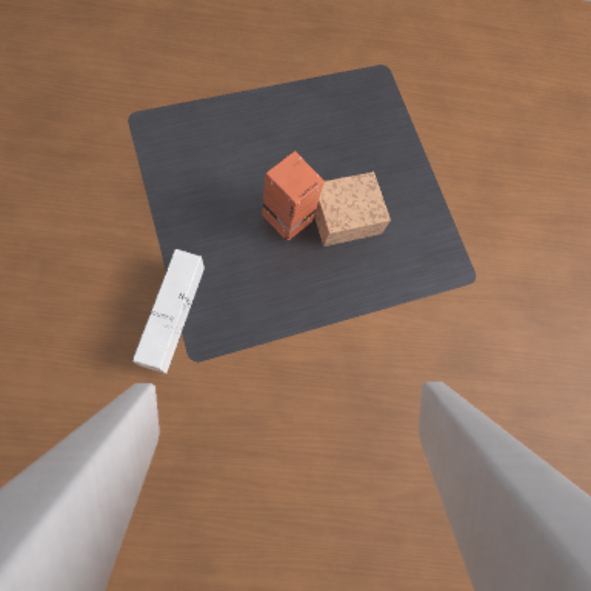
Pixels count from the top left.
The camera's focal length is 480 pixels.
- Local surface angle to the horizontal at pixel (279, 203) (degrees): 90
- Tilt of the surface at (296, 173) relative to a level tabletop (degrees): 0
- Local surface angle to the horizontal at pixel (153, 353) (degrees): 0
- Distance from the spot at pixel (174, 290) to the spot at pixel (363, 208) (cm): 20
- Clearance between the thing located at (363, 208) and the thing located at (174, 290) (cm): 12
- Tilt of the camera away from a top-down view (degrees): 17
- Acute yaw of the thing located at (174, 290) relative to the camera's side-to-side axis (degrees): 74
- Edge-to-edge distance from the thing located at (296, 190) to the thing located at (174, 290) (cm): 8
